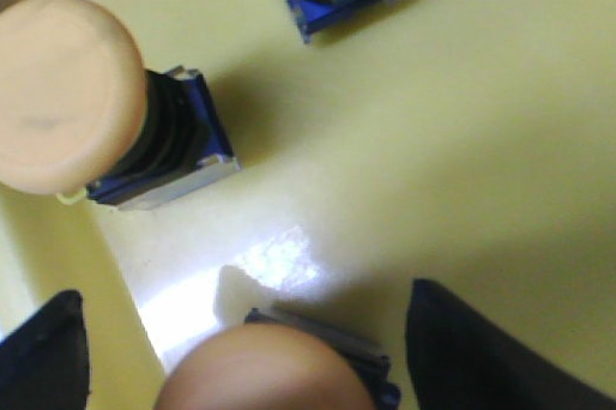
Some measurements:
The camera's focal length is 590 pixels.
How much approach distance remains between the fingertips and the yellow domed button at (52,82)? Around 1.1 centimeters to go.
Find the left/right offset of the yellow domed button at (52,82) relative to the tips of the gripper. Just about 3.8 centimeters left.
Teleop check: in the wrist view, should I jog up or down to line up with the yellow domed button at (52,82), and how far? Go 4.7 centimeters up.
